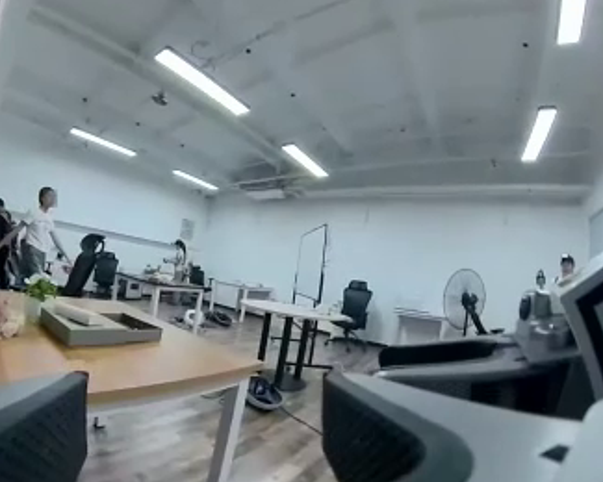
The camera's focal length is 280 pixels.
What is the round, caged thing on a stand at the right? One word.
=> Fan
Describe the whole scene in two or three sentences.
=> This is a bright room with white walls, a high white ceiling with long strip lights, and a wood-look floor. Several tables and black office chairs are spread around, with a wooden-topped table in the foreground. A few people are visible towards the sides and back of the room.
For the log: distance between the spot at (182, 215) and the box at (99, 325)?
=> About 6.35 m
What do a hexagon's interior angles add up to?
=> 720 degrees
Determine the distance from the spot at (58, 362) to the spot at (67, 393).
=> About 0.60 m
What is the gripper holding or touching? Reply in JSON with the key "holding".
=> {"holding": null}
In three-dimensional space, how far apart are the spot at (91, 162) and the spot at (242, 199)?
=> About 3.59 m
